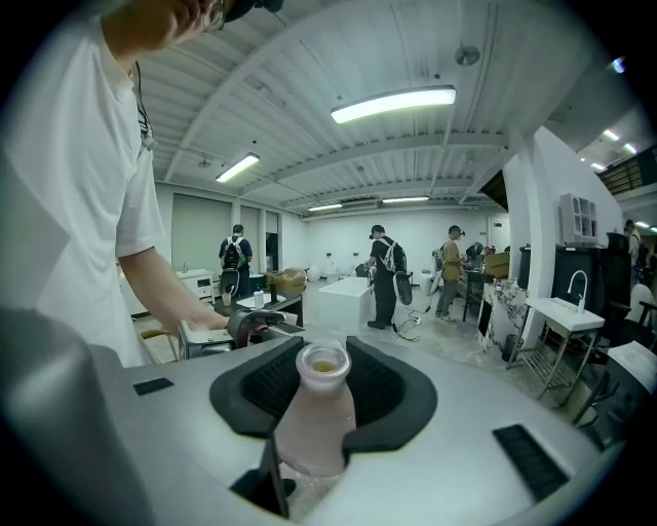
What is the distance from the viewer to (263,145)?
6.739ft

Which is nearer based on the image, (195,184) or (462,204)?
(195,184)

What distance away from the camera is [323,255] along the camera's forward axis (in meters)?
5.845

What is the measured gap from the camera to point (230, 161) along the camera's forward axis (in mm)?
2345

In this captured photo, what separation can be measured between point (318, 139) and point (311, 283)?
15.454 feet

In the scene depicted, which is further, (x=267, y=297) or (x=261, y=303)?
(x=267, y=297)

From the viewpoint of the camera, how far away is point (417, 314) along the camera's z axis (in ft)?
8.778

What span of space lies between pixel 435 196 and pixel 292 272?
494.5 cm

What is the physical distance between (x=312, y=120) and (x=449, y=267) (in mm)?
3080

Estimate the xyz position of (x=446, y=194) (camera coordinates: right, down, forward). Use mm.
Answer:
(3523, -1935, 3595)

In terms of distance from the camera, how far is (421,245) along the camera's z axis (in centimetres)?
452.0

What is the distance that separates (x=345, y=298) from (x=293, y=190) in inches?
124.07

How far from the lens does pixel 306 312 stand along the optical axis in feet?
9.901

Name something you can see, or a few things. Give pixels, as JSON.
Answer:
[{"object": "small container", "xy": [313, 425]}]

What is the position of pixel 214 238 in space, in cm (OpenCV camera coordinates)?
(-289.0, -59.8, 355.2)

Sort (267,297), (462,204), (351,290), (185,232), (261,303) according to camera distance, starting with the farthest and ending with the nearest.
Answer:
(462,204) → (185,232) → (351,290) → (267,297) → (261,303)

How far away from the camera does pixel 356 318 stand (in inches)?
87.94

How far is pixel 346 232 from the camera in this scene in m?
5.426
